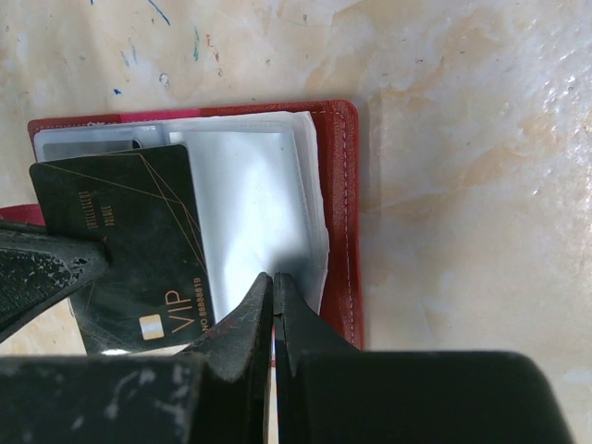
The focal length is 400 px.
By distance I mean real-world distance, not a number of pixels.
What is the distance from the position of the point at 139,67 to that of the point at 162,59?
0.012m

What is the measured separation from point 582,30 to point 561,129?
2.4 cm

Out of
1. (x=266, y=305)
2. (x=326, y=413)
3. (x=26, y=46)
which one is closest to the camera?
(x=326, y=413)

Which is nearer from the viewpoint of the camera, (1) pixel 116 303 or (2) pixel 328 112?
(2) pixel 328 112

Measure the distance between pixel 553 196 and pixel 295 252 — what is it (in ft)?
0.261

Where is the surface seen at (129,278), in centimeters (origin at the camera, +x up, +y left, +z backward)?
(-2.2, 6.6, -15.6)

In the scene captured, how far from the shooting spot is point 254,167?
0.450ft

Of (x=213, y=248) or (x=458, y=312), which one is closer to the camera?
(x=458, y=312)

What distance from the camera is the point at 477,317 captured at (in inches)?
5.10

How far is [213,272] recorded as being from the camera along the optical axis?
162 millimetres

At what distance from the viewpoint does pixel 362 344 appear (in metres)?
0.148

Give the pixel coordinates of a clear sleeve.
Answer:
[251,195]

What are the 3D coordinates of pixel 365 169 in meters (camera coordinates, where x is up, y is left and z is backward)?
(0.017, -0.023, -0.131)

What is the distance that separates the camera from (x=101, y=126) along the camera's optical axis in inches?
6.46

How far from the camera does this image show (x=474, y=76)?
4.40 inches

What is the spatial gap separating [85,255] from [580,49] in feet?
0.539

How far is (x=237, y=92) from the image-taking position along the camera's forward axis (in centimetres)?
14.2

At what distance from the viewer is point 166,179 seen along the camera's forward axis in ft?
0.492
